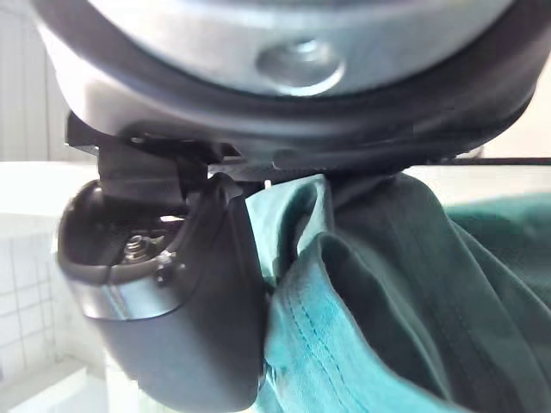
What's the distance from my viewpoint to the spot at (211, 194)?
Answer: 65 mm
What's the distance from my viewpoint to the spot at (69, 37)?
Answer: 43 mm
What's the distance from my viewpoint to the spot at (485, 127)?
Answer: 62 mm
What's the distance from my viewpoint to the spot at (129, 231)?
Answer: 64 mm
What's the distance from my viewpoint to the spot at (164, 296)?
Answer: 50 mm
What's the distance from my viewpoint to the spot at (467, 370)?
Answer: 76 mm
